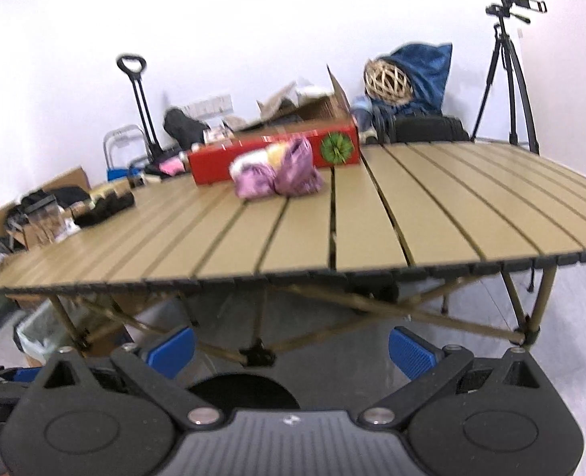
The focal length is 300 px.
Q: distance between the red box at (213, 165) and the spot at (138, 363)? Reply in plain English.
Straight-line distance, the red box at (213, 165) to the spot at (138, 363): 52.9 centimeters.

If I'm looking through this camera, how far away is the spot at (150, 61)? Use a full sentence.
The camera sees the spot at (150, 61) at a depth of 115.3 centimeters.

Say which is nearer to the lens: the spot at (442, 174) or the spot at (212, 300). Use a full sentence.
For the spot at (442, 174) versus the spot at (212, 300), closer to the camera is the spot at (442, 174).

